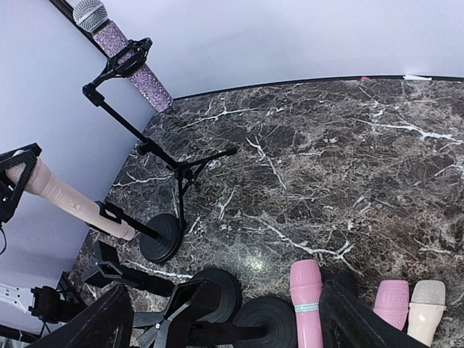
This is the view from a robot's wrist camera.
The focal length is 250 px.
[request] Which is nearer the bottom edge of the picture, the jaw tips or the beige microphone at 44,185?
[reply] the jaw tips
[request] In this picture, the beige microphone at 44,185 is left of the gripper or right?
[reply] left
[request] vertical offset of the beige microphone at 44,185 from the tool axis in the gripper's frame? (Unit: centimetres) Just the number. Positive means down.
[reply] 3.5
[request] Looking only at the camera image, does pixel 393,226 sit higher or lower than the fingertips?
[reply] higher
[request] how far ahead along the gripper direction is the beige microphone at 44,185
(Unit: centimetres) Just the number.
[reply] 16.2
